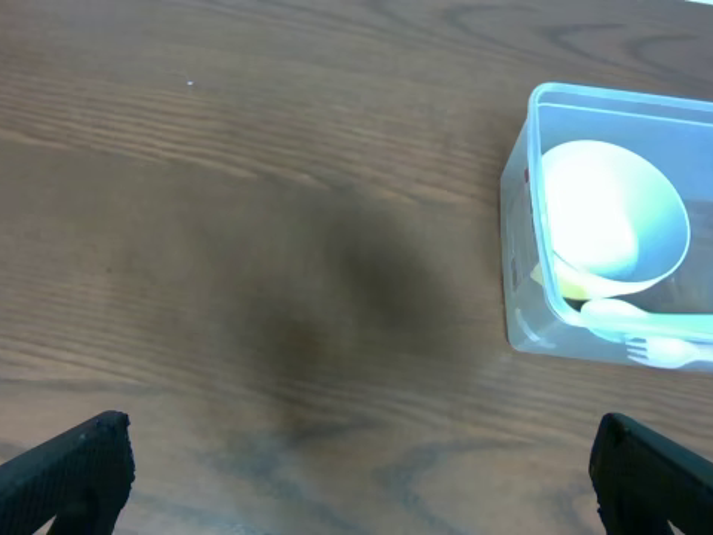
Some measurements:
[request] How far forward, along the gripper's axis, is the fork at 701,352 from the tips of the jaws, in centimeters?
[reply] 18.8
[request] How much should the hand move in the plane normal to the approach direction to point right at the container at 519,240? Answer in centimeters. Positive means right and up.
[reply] [11.5, -6.0]
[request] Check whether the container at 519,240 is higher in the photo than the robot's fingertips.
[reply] yes
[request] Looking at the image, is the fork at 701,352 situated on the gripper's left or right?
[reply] right
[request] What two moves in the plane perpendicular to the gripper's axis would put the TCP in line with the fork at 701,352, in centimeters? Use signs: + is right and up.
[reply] [22.8, -11.6]
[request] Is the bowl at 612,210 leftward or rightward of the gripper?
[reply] right
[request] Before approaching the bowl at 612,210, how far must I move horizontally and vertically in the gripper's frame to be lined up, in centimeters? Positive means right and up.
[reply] [20.5, -5.5]
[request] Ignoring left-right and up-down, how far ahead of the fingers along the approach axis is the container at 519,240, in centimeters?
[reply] 24.5
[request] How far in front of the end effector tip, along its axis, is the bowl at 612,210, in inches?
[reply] 11.6
